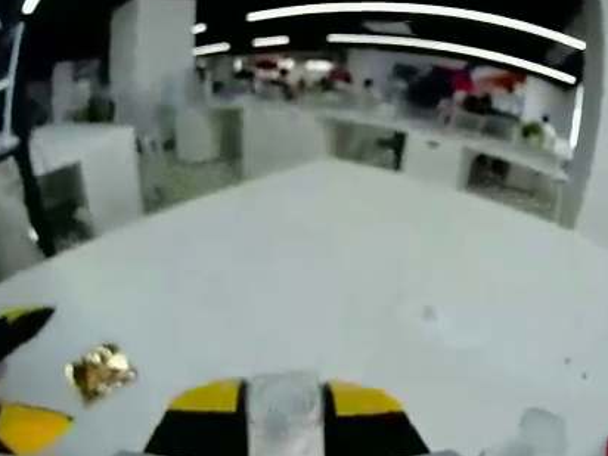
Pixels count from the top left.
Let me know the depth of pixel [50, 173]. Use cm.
135.4
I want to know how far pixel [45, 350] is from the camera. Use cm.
23.4
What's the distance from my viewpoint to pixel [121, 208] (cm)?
171.8
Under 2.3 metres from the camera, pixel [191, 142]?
No
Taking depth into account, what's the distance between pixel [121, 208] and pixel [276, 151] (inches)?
57.7
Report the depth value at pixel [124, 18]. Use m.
3.094
